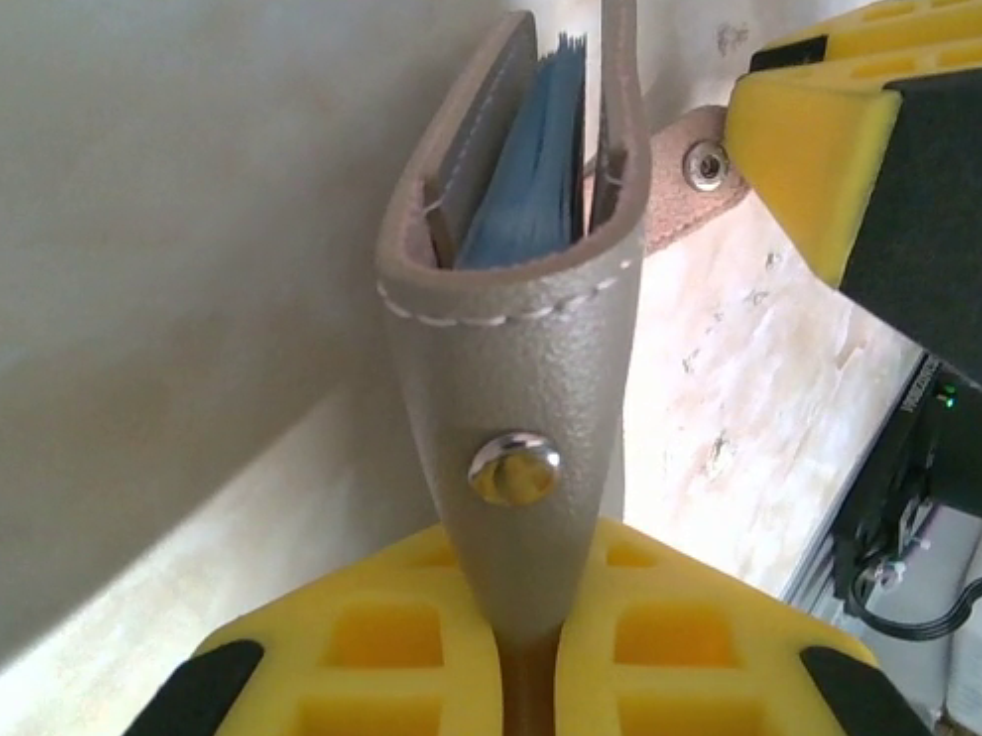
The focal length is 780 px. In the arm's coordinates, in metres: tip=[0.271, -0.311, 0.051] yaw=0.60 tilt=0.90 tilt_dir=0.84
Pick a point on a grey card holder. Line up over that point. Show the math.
Grey card holder: at (518, 352)
Spot straight below the gripper: (342, 468)
Gap right in the picture ≈ -0.026 m (measured in the arm's xy plane; from this camera angle, the point appears right of the landing spot)
Gap up in the picture ≈ 0.040 m
Picture right, in the arm's axes = (cos(yaw), sin(yaw)) = (cos(0.60), sin(0.60)) = (0.825, 0.565)
Picture up, in the arm's axes = (-sin(yaw), cos(yaw)) = (-0.565, 0.825)
Move = gap right × picture right + gap up × picture up = -0.026 × (0.825, 0.565) + 0.040 × (-0.565, 0.825) = (-0.044, 0.018) m
New position = tip + move = (0.271, -0.311) + (-0.044, 0.018) = (0.227, -0.293) m
Length of the move = √((-0.044)² + 0.018²) = 0.048 m
Lined up before moving (within 0.02 m)? 0.048 ≥ 0.02, so no
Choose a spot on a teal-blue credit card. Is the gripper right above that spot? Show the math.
Teal-blue credit card: at (528, 173)
Spot straight below the gripper: (342, 468)
Gap right in the picture ≈ -0.003 m
Gap up in the picture ≈ 0.047 m
Picture right, in the arm's axes = (cos(yaw), sin(yaw)) = (cos(0.60), sin(0.60)) = (0.825, 0.565)
Picture up, in the arm's axes = (-sin(yaw), cos(yaw)) = (-0.565, 0.825)
Move = gap right × picture right + gap up × picture up = -0.003 × (0.825, 0.565) + 0.047 × (-0.565, 0.825) = (-0.029, 0.037) m
New position = tip + move = (0.271, -0.311) + (-0.029, 0.037) = (0.242, -0.274) m
Length of the move = √((-0.029)² + 0.037²) = 0.047 m
Lined up (within 0.02 m)? 0.047 ≥ 0.02, so no
